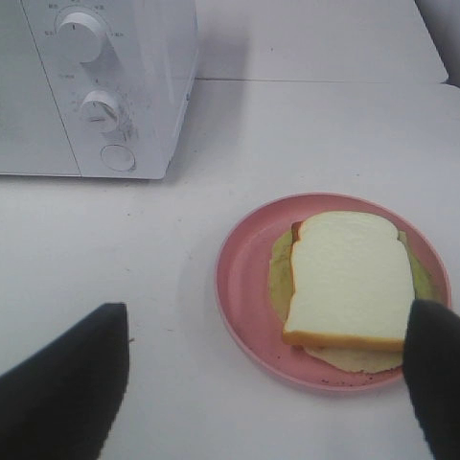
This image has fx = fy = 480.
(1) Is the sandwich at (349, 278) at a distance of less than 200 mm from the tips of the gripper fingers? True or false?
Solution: false
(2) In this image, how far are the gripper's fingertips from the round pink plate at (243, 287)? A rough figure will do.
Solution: I'd put it at 329 mm.
